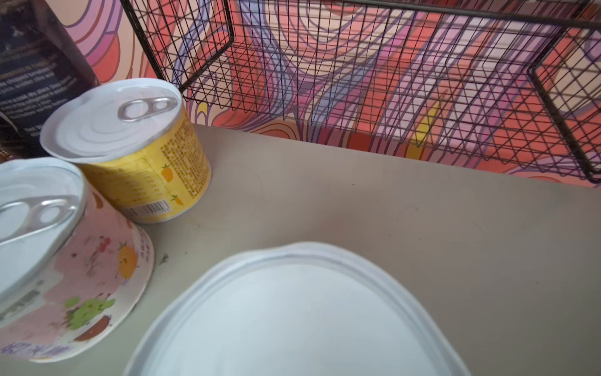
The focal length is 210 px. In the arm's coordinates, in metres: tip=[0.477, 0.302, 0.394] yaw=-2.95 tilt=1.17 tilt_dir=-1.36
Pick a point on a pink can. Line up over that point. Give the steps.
Pink can: pixel (78, 256)
Where the gripper would land: (287, 320)
Error right in the picture ≈ -0.085 m
Error up in the picture ≈ 0.014 m
Picture right, in the arm's axes = (cos(yaw), sin(yaw)) = (cos(-2.95), sin(-2.95)) = (-0.982, -0.190)
Picture up, in the arm's axes = (-sin(yaw), cos(yaw)) = (0.190, -0.982)
Move = error right × picture right + error up × picture up = -0.085 × (-0.982, -0.190) + 0.014 × (0.190, -0.982) = (0.086, 0.002) m
Goal = tip + move = (0.477, 0.302) + (0.086, 0.002) = (0.563, 0.304) m
Distance to move = √(0.086² + 0.002²) = 0.086 m
Lined up to begin with (within 0.02 m)? 0.086 ≥ 0.02, so no
